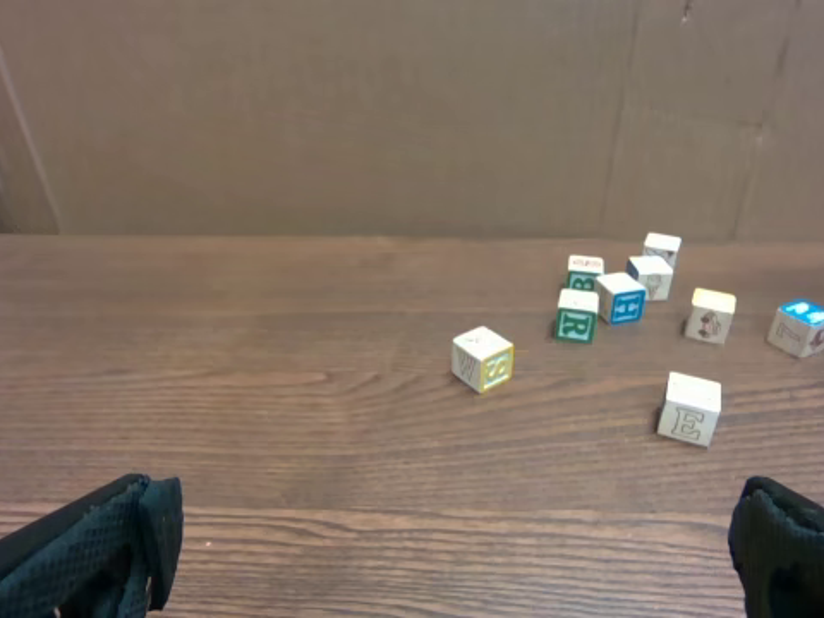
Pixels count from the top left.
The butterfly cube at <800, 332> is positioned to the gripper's right.
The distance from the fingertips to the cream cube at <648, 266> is 443 mm.
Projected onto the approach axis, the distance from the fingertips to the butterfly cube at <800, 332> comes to 294 mm.
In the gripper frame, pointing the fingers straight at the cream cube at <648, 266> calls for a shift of 187 mm to the right and 109 mm down.
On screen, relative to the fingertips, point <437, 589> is lower.
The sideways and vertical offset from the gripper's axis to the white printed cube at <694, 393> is 158 mm to the right and 121 mm down.
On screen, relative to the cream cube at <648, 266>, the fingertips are lower.
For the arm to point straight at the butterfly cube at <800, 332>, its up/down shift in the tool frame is 124 mm down.
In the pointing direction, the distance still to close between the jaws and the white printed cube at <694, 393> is 210 mm.
